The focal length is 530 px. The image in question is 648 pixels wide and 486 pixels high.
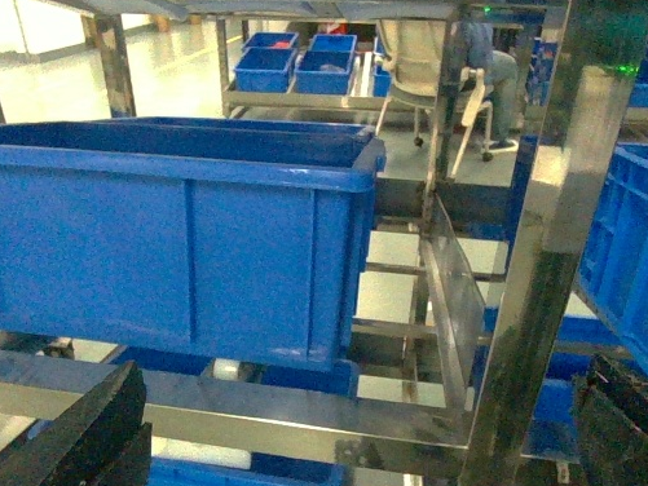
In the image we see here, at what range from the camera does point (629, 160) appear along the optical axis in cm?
53.3

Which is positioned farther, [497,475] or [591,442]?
[497,475]

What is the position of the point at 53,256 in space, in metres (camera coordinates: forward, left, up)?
(0.447, 0.233, -0.012)

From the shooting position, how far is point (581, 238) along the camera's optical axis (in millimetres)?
294

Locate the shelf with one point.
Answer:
(554, 252)

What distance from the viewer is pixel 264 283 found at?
1.381 ft

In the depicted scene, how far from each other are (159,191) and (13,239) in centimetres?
15.0

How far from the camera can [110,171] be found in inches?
15.83

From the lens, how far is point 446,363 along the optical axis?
566mm

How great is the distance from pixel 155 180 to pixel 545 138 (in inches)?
10.96

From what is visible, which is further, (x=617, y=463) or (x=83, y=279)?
(x=83, y=279)

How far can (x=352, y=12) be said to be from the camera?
2.790 ft

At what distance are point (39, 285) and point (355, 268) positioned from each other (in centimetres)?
28.0

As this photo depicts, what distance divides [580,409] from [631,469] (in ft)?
0.065

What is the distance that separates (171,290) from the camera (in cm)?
43.6

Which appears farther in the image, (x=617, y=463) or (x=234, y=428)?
(x=234, y=428)

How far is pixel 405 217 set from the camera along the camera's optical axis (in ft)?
3.486

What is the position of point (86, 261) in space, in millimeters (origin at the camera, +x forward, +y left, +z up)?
(443, 203, -16)
